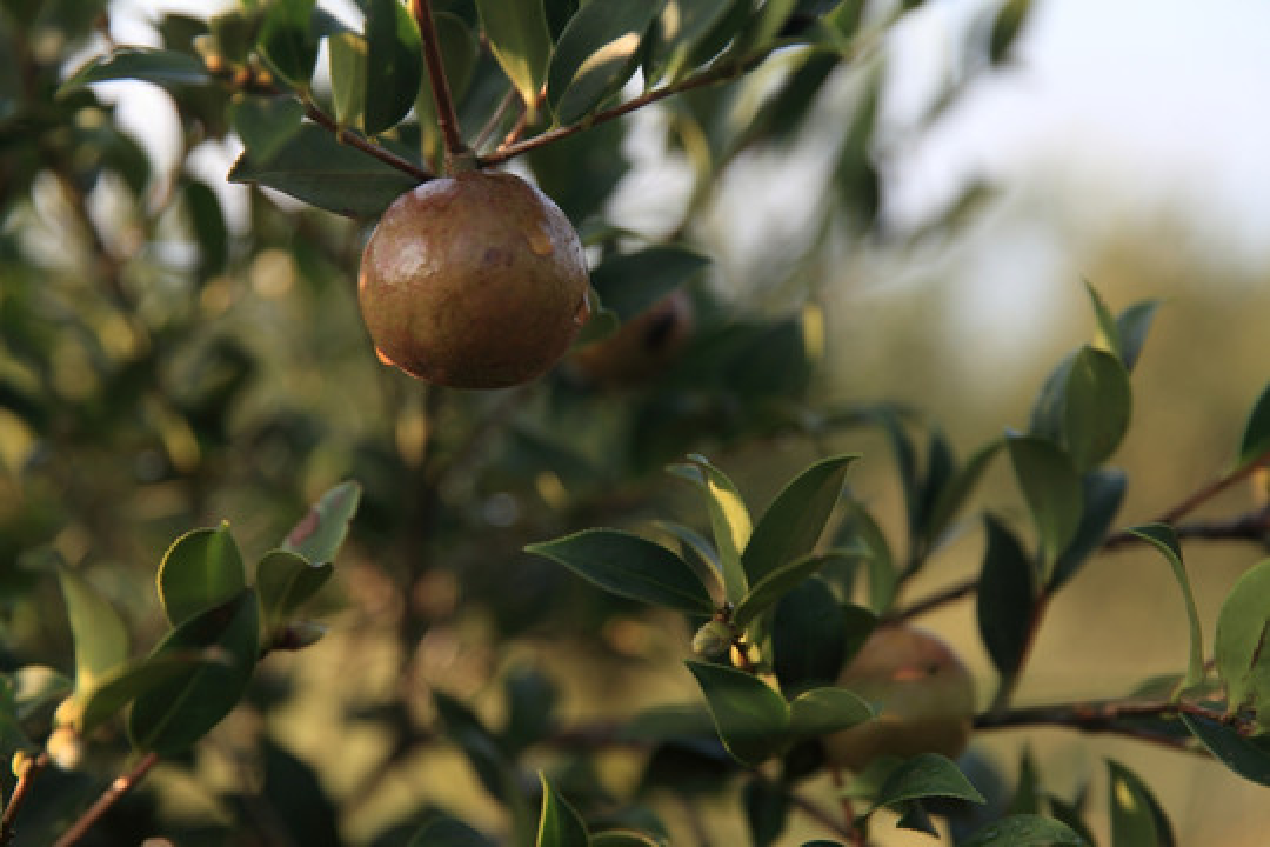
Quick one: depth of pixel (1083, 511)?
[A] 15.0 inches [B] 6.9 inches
A
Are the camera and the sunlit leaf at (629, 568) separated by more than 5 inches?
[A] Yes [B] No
A
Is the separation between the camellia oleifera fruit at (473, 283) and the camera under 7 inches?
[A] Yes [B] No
B
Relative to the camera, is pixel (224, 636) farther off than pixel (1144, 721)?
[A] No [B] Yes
A
